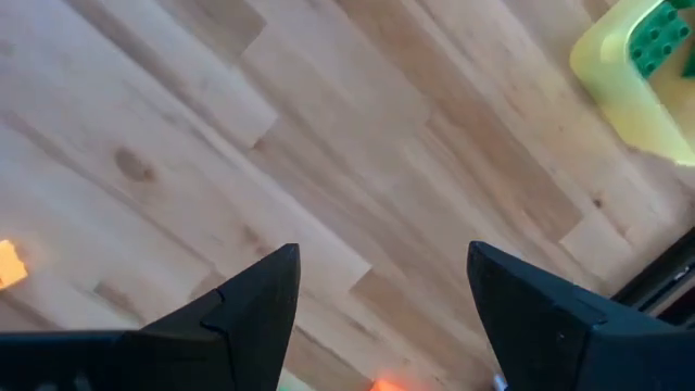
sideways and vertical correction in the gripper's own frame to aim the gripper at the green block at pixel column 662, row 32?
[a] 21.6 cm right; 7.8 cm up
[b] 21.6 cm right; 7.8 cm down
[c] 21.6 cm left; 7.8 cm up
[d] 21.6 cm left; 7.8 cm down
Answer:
a
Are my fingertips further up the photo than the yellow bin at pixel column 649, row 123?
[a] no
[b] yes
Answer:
a
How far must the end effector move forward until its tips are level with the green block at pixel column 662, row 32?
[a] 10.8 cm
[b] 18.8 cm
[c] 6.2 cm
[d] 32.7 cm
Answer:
b
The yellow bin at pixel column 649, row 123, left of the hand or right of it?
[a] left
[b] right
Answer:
b
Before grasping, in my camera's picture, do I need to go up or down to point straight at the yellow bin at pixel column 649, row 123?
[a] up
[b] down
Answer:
a
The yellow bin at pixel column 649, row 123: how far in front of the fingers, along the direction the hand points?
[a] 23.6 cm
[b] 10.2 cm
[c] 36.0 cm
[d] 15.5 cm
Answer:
d
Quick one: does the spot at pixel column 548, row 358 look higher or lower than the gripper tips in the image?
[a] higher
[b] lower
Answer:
b
